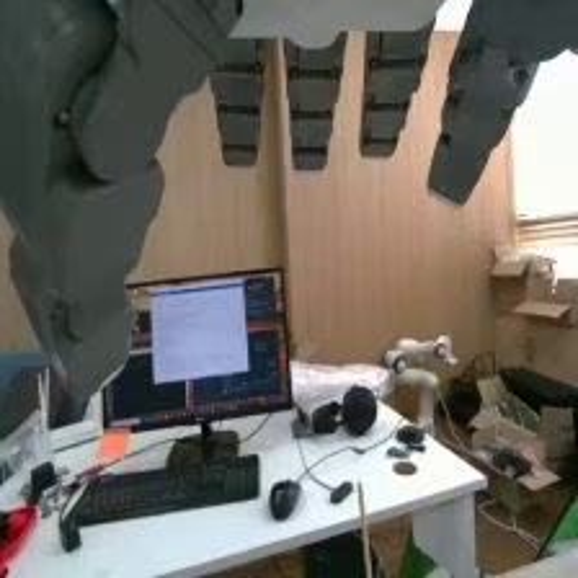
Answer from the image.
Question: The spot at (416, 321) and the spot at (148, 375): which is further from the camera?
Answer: The spot at (416, 321).

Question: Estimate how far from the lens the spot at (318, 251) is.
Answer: 2.60 m.

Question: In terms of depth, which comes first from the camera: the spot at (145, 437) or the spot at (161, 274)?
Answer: The spot at (145, 437).

